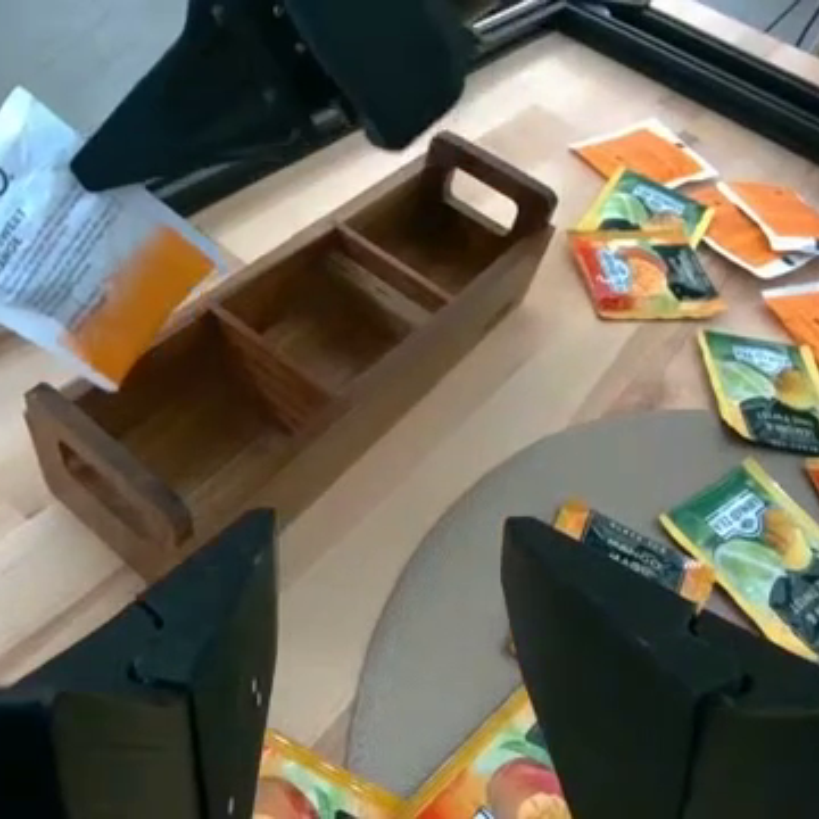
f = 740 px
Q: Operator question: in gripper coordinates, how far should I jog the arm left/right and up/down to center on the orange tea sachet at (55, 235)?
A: left by 4 inches; up by 1 inch
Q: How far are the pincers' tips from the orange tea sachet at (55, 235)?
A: about 7 inches
